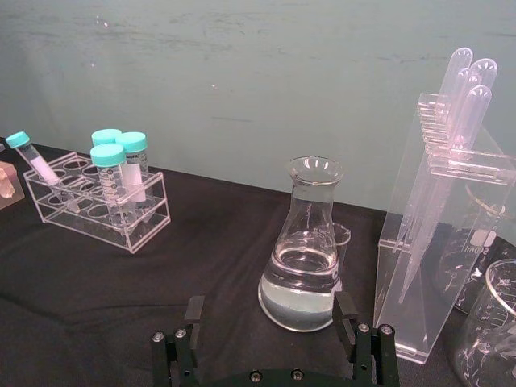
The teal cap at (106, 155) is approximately 1.3 inches in width.
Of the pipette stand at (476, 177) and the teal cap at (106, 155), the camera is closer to the pipette stand.
